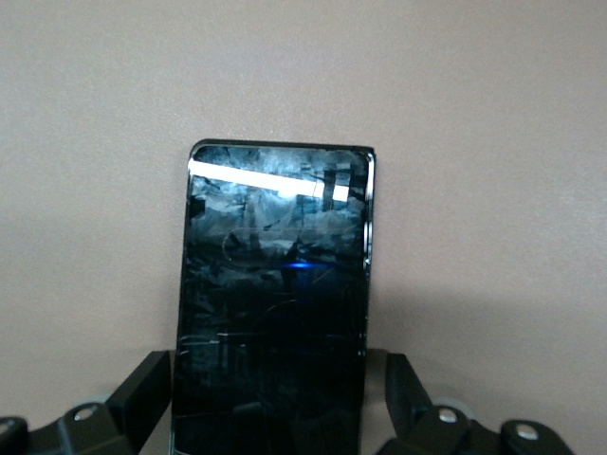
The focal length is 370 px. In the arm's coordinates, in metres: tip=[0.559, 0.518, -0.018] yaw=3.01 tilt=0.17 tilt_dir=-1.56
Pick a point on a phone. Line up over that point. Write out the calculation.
Phone: pixel (268, 379)
Where the gripper would land: (281, 362)
Gap right in the picture ≈ -0.002 m
Gap up in the picture ≈ 0.002 m
Picture right, in the arm's axes = (cos(yaw), sin(yaw)) = (cos(3.01), sin(3.01)) = (-0.991, 0.131)
Picture up, in the arm's axes = (-sin(yaw), cos(yaw)) = (-0.131, -0.991)
Move = gap right × picture right + gap up × picture up = -0.002 × (-0.991, 0.131) + 0.002 × (-0.131, -0.991) = (0.002, -0.002) m
New position = tip + move = (0.559, 0.518) + (0.002, -0.002) = (0.561, 0.516) m
Distance to move = √(0.002² + (-0.002)²) = 0.003 m
Lined up already (within 0.02 m)? 0.003 < 0.02, so yes
